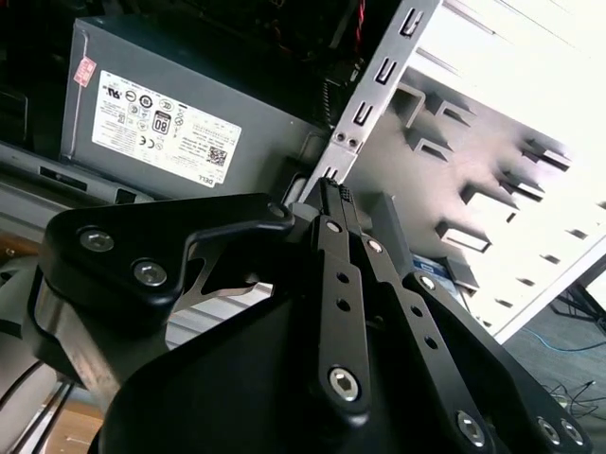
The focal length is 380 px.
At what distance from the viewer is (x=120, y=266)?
0.238ft

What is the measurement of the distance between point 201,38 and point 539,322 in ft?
5.962

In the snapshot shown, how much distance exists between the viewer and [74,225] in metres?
0.077

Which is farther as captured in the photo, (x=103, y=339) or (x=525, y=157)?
(x=525, y=157)

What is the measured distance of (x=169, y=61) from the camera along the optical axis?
18.8cm

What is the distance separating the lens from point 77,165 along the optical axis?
0.219 metres

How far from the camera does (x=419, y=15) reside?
6.39 inches

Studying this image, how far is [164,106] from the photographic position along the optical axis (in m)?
0.201

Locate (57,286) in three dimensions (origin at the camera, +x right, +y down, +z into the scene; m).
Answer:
(-0.049, 0.012, 0.073)

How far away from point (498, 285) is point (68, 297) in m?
0.487

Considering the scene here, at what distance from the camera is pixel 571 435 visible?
77mm

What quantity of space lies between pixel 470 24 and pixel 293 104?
0.201 meters

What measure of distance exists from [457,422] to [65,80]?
1.309ft

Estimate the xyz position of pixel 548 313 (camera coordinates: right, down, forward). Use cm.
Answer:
(104.5, 37.6, 157.2)

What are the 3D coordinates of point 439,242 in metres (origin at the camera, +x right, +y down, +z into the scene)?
(0.155, 0.020, 0.421)

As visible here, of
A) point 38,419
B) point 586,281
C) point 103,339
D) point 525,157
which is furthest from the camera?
point 586,281

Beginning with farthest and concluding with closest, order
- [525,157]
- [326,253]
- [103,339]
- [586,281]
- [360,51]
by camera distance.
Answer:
[586,281] → [525,157] → [360,51] → [326,253] → [103,339]

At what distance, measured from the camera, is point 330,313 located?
0.261 ft

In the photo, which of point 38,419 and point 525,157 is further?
point 38,419

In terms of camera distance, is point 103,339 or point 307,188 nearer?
point 103,339

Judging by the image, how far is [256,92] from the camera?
0.200m

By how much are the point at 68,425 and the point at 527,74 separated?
1085mm

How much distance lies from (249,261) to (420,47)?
11.58 inches
